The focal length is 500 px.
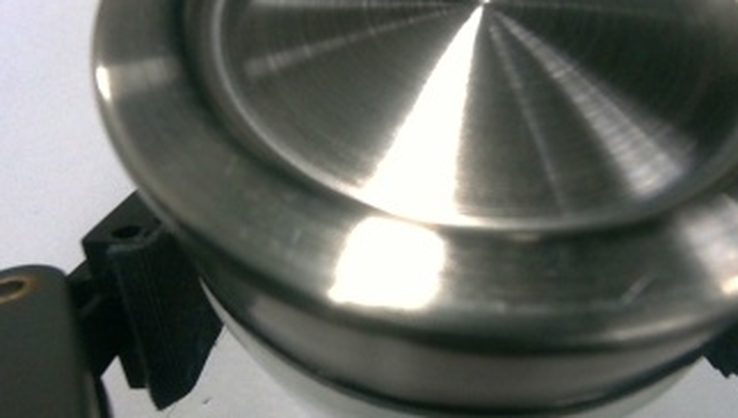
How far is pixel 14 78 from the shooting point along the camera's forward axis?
0.246m

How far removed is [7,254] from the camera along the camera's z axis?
0.655 feet

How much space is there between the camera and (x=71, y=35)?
0.854 feet

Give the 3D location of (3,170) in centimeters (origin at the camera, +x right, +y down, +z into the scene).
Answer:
(-15.2, -1.6, 22.0)

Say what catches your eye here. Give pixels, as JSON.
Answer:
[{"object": "lid", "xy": [476, 90]}]

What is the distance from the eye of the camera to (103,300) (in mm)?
78

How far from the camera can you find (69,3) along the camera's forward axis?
0.273 m

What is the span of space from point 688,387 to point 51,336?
7.41 inches

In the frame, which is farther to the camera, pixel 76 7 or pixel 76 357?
pixel 76 7

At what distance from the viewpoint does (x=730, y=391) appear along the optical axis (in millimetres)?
163

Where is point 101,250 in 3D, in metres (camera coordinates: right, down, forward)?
(-0.041, 0.006, 0.079)

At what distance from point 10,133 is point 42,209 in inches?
1.82

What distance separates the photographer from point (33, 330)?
64 mm

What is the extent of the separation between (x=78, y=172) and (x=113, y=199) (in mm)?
22

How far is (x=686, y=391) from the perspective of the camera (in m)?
0.164

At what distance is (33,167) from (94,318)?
17.8 cm
